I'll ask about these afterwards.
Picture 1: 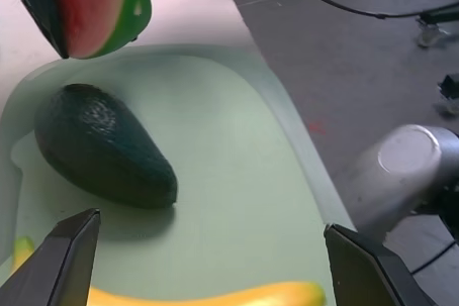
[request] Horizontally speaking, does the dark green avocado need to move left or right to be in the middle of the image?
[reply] right
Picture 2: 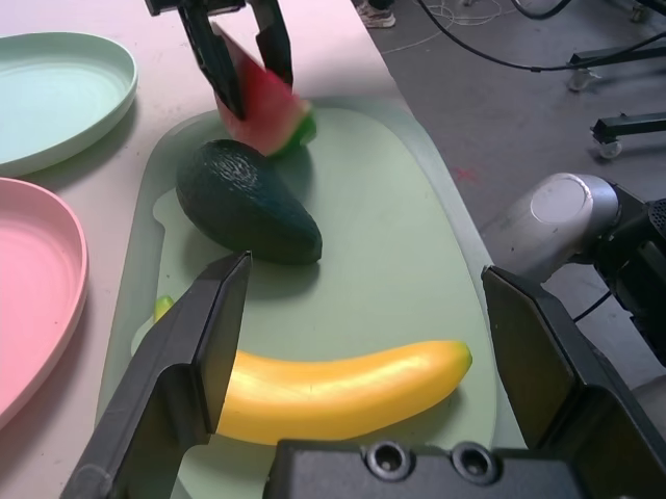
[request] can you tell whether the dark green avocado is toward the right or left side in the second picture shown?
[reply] left
